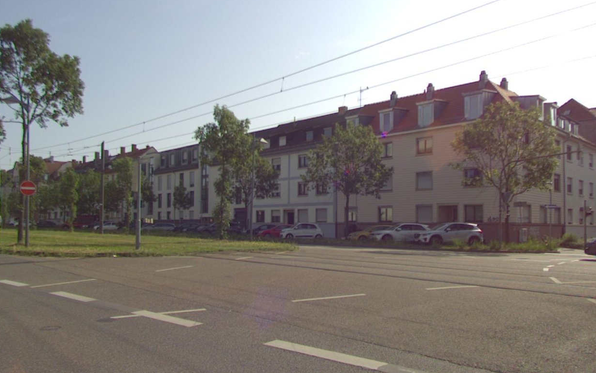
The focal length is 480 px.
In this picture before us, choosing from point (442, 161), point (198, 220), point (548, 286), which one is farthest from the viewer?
point (198, 220)

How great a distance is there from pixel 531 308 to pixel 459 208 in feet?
111

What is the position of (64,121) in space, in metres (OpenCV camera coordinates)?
(-10.90, -2.96, 22.67)

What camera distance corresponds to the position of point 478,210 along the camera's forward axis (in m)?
39.4

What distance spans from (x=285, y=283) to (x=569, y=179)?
42.9m

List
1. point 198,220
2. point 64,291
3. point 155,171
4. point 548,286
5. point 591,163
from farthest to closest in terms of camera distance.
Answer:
point 155,171 > point 198,220 > point 591,163 > point 64,291 > point 548,286

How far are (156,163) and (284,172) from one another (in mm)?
32020

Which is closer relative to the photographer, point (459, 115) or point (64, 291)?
point (64, 291)

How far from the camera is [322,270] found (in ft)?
52.4

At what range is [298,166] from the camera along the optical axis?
55.2m

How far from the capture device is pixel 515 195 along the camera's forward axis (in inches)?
1221

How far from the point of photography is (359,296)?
10.0 metres

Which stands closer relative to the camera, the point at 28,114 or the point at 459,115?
the point at 28,114

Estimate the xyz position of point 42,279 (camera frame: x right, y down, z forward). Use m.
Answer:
(-8.10, 2.86, 15.17)

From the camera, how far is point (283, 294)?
1058cm

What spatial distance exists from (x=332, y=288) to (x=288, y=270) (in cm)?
510

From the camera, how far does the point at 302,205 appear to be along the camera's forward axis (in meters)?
54.0

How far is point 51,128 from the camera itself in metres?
22.7

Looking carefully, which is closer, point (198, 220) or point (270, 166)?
point (270, 166)

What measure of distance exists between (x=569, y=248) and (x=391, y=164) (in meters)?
16.4

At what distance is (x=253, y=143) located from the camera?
28.7 metres

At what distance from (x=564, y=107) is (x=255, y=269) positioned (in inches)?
2408

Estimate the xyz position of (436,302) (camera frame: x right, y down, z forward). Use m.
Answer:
(2.67, 2.16, 9.15)
